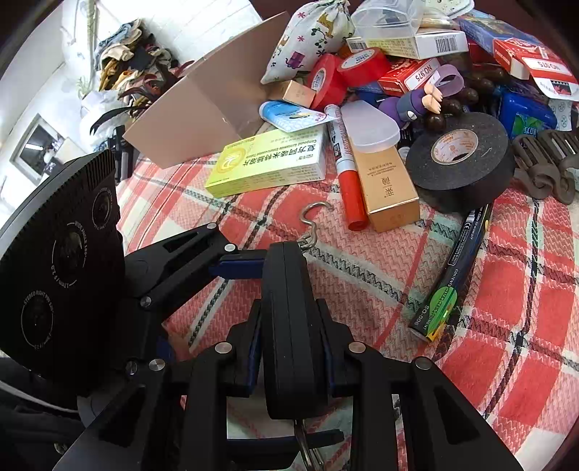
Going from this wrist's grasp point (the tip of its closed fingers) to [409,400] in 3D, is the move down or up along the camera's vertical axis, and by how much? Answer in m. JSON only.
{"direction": "down", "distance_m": 0.018}

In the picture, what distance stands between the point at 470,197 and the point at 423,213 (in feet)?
0.126

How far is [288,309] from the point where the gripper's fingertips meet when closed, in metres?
0.044

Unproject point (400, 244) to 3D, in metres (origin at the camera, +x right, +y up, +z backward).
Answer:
(0.066, 0.002, -0.120)

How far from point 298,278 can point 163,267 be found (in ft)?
0.277

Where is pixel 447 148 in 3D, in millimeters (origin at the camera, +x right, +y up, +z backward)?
(102, 64, -107)

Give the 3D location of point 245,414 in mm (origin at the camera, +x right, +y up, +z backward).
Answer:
(-27, -106, -111)

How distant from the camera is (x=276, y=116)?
0.610 feet

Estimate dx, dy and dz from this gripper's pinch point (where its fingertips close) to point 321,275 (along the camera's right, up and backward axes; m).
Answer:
(0.018, 0.019, -0.005)

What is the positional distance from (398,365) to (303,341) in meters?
0.039

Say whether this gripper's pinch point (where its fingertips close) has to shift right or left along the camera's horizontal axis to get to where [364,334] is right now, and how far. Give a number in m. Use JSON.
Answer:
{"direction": "right", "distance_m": 0.039}

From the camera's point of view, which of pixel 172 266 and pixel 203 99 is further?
pixel 203 99

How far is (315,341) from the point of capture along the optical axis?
0.081 metres

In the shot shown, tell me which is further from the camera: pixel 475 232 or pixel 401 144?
pixel 401 144

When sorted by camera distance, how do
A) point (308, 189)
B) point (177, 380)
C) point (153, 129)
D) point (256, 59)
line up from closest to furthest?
point (177, 380) → point (308, 189) → point (256, 59) → point (153, 129)

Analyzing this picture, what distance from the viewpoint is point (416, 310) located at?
10.0 centimetres

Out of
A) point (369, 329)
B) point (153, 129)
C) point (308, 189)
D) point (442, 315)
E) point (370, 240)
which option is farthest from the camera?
point (153, 129)

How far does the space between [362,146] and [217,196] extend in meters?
0.161

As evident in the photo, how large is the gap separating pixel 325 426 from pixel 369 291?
80 millimetres

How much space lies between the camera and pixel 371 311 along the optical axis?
0.363 feet

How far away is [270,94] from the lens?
23.9 cm

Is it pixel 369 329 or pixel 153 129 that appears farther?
pixel 153 129

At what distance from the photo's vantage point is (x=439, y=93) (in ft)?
0.314

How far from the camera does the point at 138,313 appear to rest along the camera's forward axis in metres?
0.096

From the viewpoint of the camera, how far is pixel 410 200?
0.107 meters

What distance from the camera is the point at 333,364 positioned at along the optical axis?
73 mm

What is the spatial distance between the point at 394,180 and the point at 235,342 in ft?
0.388
